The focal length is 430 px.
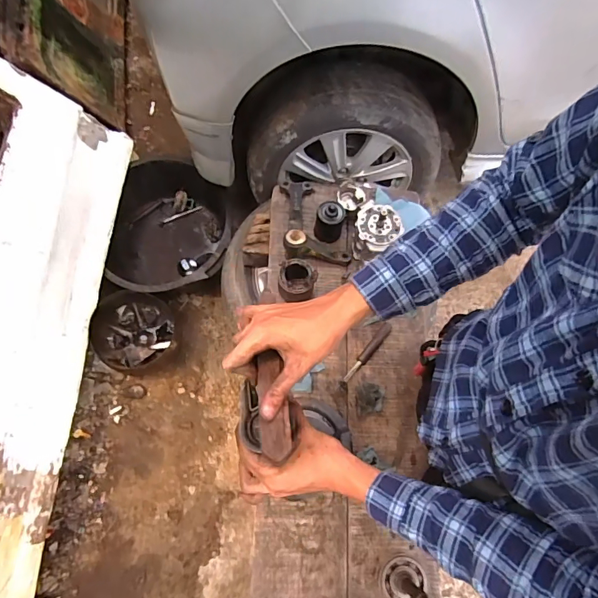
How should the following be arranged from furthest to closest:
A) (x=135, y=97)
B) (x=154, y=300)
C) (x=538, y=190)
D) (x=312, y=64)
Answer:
1. (x=135, y=97)
2. (x=154, y=300)
3. (x=312, y=64)
4. (x=538, y=190)

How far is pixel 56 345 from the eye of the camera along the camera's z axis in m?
1.16

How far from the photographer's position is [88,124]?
1308 mm

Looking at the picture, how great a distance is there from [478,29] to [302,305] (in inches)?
35.99

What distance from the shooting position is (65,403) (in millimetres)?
1163

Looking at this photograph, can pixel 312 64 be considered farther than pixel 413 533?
Yes

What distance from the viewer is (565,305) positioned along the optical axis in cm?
30.6

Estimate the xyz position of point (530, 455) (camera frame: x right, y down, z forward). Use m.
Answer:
(0.187, 0.126, 0.331)

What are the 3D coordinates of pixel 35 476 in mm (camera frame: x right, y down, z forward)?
(-643, 438, 1067)

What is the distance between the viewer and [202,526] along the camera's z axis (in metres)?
1.20

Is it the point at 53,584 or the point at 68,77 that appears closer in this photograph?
the point at 53,584

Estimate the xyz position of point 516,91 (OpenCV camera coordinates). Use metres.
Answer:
(0.544, -0.513, 1.091)

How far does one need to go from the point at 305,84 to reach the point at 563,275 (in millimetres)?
1022

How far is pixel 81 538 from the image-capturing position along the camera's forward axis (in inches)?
46.37

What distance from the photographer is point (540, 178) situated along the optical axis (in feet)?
1.23

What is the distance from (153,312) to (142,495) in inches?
21.51

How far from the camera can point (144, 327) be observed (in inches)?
54.86

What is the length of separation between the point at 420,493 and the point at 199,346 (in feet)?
3.50

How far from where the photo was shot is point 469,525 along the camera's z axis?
1.228ft

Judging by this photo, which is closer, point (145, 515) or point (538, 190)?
point (538, 190)

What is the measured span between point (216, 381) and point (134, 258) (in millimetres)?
512

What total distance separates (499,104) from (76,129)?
3.743 ft

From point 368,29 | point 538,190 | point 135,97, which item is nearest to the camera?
point 538,190
